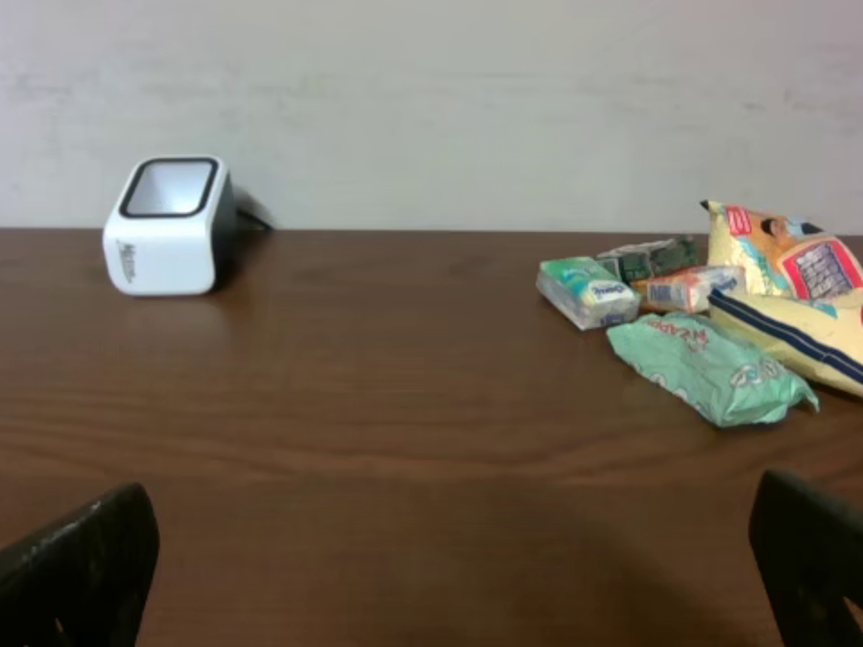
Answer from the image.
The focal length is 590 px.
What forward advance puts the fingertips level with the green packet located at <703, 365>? 9.6 in.
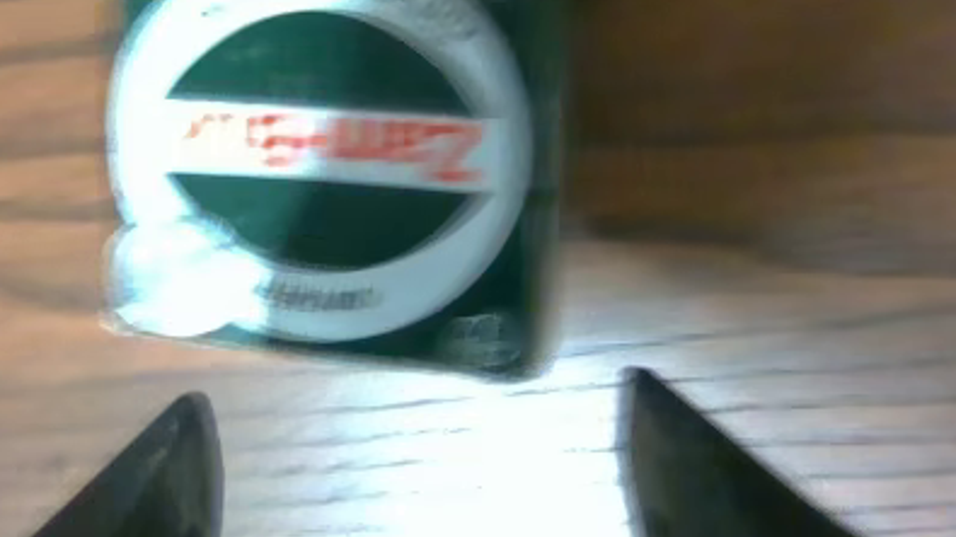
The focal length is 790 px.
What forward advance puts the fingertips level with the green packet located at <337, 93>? 1.0 in.
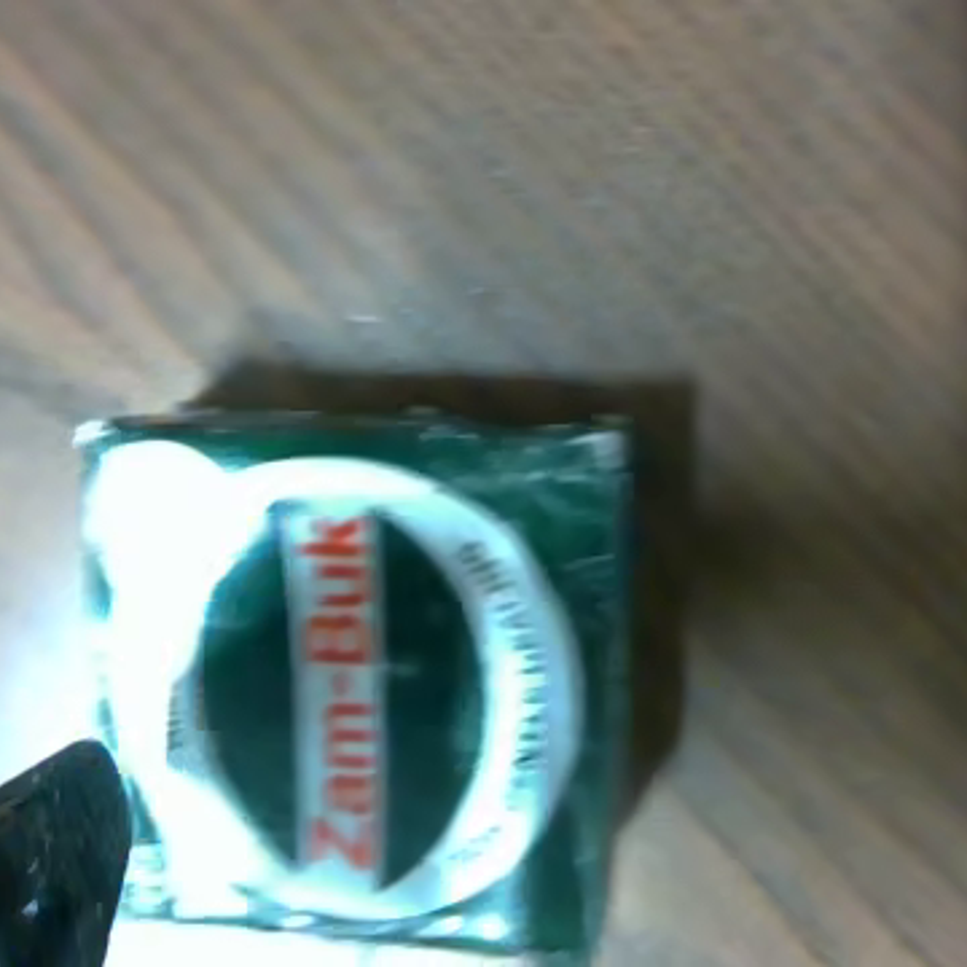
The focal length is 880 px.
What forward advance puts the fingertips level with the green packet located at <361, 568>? 0.5 in.
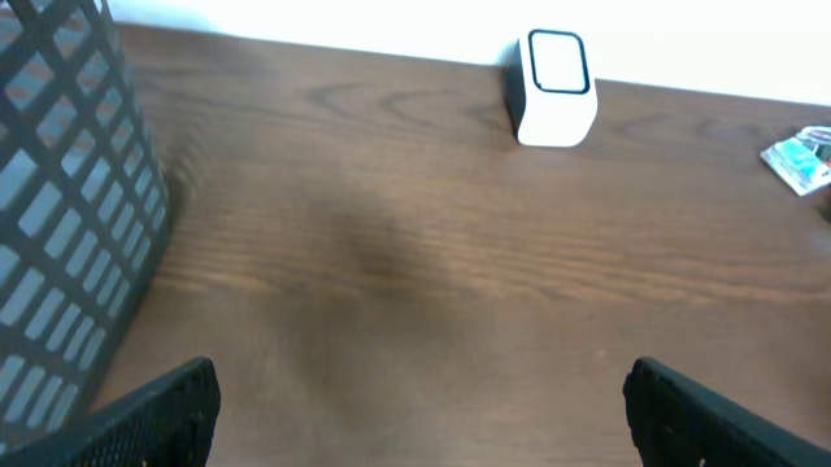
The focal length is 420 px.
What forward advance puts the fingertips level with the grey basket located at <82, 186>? 5.7 in.
